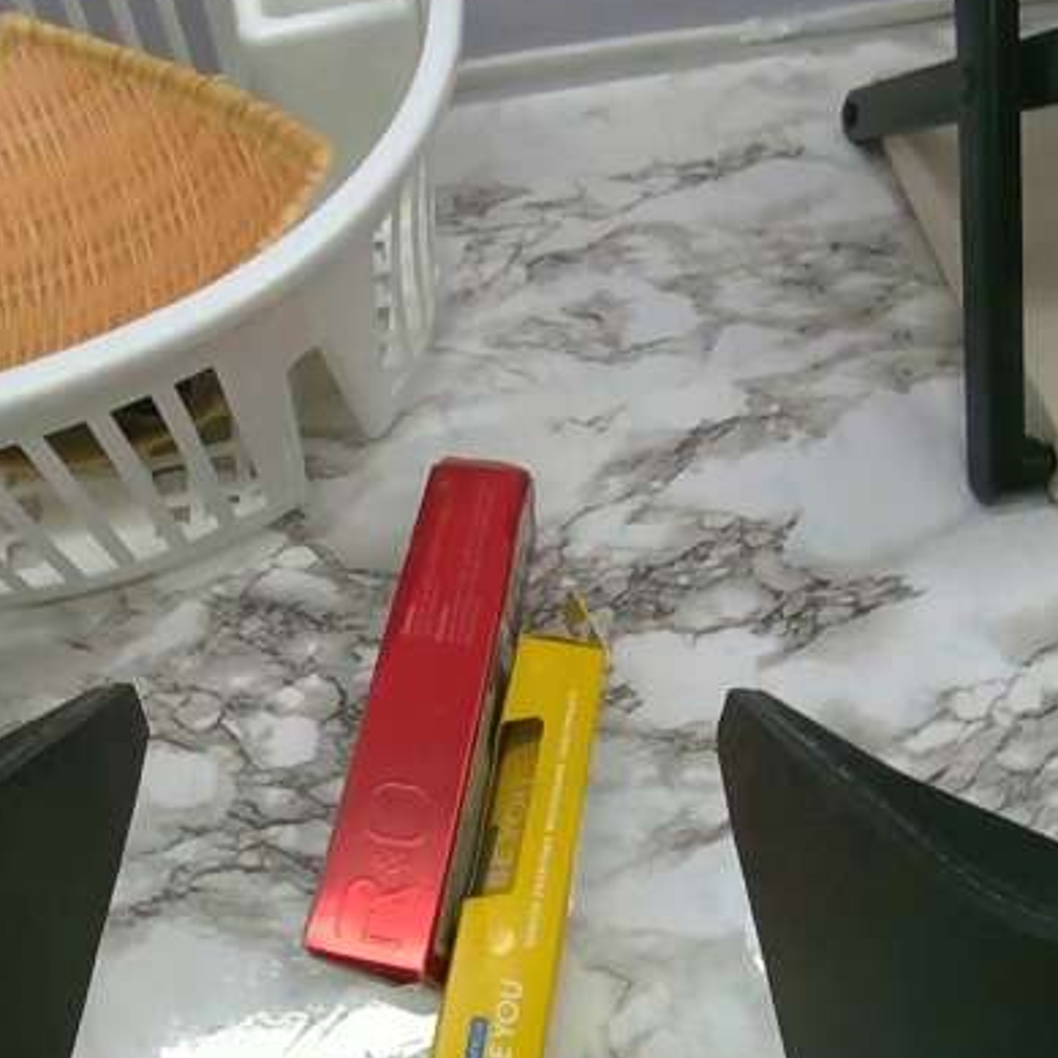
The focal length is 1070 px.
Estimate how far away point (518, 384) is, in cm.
48.7
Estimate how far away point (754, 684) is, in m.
0.412
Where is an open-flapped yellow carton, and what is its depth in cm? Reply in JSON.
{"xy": [501, 977], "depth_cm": 33.4}
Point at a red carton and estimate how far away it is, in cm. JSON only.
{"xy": [398, 860], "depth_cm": 34.4}
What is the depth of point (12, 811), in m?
0.110
